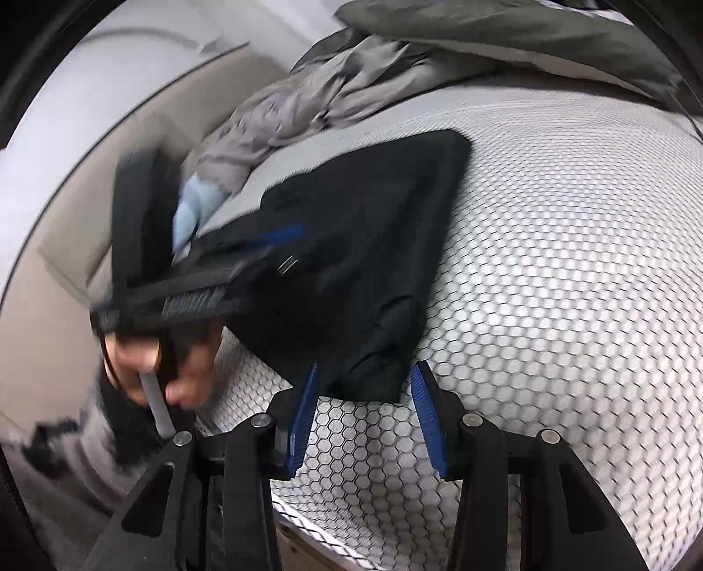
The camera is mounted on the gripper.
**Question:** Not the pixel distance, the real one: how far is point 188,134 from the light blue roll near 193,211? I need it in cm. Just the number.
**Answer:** 70.2

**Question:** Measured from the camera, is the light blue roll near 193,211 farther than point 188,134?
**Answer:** no

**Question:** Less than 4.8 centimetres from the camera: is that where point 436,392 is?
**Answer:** no

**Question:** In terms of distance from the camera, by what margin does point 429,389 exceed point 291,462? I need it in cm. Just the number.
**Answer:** 3.0

